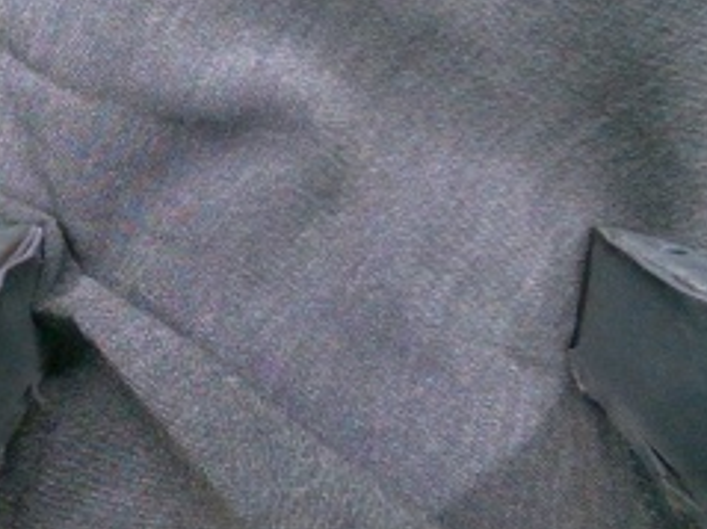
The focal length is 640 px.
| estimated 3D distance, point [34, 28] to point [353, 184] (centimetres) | 6 |
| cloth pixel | [300, 172] |
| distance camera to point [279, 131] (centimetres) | 11 |
